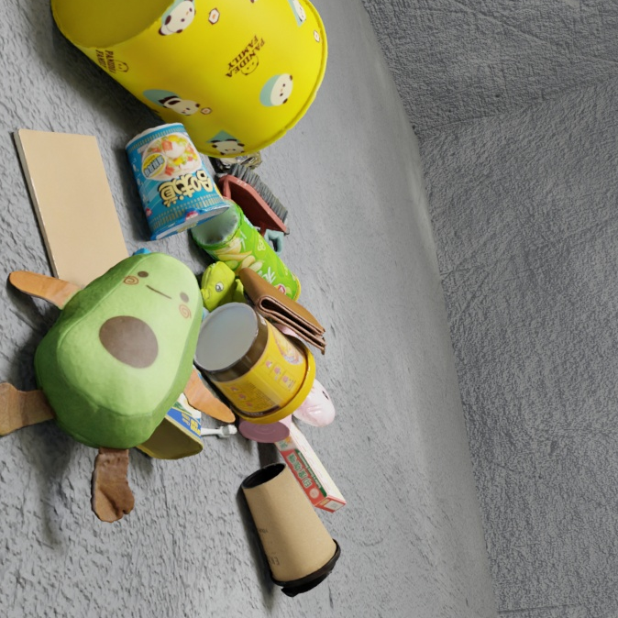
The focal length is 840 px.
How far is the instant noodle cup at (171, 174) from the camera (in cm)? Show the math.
Edges: (146, 129), (192, 226)
Real size across the view ≈ 12.1 cm
Apparent size = √((192 - 146)² + (226 - 129)²) = 107 px
Depth = focal length × real size / apparent size = 840 × 12.1 / 107 = 95.0 cm
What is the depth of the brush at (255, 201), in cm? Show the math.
Edges: (211, 158), (287, 233)
Real size across the view ≈ 15.4 cm
Apparent size = √((287 - 211)² + (233 - 158)²) = 107 px
Depth = focal length × real size / apparent size = 840 × 15.4 / 107 = 120.9 cm
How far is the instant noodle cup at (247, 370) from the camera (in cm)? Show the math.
Edges: (200, 328), (304, 401)
Real size across the view ≈ 15.1 cm
Apparent size = √((304 - 200)² + (401 - 328)²) = 127 px
Depth = focal length × real size / apparent size = 840 × 15.1 / 127 = 99.9 cm
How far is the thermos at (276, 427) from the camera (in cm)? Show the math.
Edges: (286, 327), (244, 437)
Real size across the view ≈ 15.4 cm
Apparent size = √((286 - 244)² + (437 - 327)²) = 118 px
Depth = focal length × real size / apparent size = 840 × 15.4 / 118 = 109.6 cm
